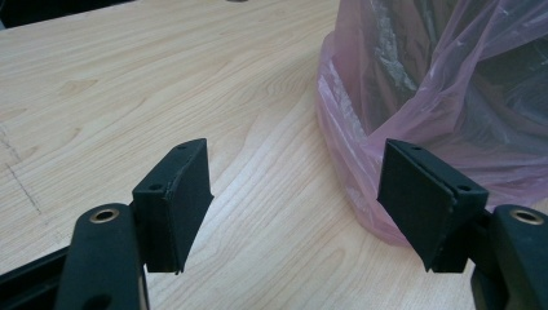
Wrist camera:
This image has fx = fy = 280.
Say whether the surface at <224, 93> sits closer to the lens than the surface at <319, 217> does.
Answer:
no
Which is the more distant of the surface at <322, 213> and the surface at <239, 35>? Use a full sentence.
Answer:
In this photo, of the surface at <322, 213> and the surface at <239, 35>, the more distant one is the surface at <239, 35>.
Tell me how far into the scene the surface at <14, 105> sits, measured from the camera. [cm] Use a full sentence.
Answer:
The camera is separated from the surface at <14, 105> by 25.5 cm.
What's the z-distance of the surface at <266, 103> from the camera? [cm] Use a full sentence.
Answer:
From the viewpoint of this photo, the surface at <266, 103> is 28.5 cm away.
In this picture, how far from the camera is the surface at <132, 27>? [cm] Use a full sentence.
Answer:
The surface at <132, 27> has a depth from the camera of 38.1 cm.
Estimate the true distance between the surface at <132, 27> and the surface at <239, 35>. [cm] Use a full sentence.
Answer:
The actual distance between the surface at <132, 27> and the surface at <239, 35> is close to 14.6 cm.
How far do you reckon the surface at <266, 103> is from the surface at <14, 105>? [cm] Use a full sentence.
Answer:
The segment joining the surface at <266, 103> and the surface at <14, 105> has a length of 23.2 cm.
